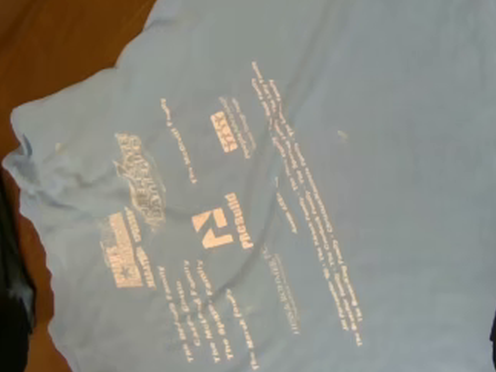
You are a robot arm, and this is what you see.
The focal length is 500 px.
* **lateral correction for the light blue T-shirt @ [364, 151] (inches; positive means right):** 3.3
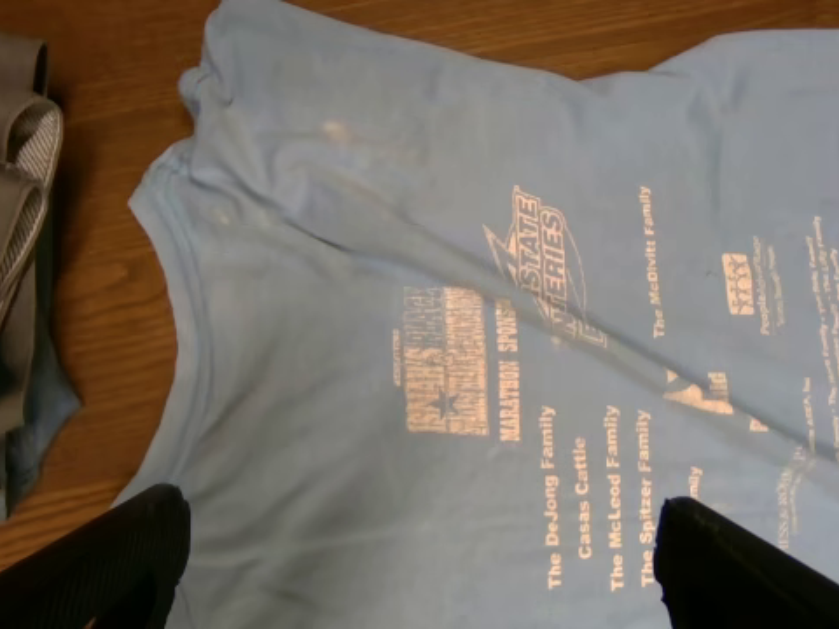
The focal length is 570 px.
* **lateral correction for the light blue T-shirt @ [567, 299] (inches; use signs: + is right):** 3.5
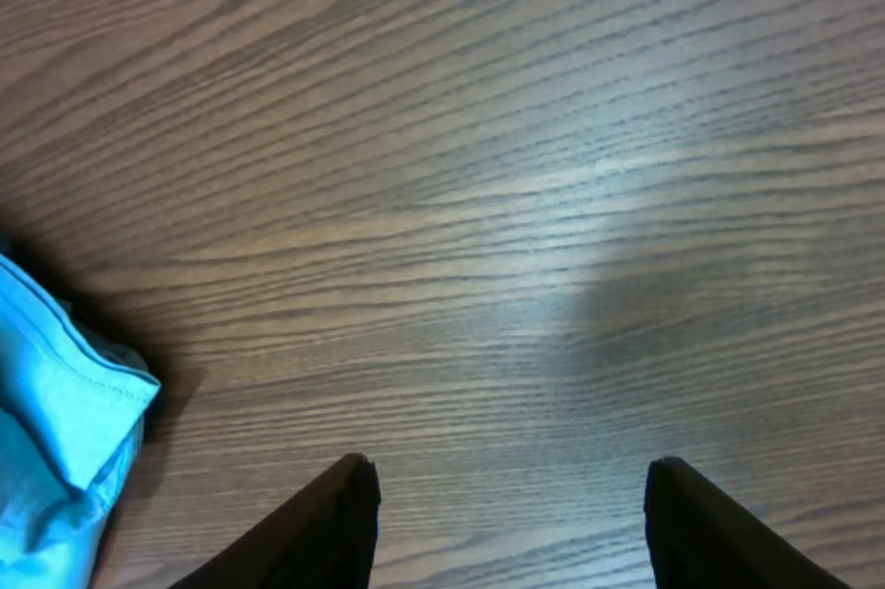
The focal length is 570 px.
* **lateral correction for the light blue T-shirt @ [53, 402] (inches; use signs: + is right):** -9.0
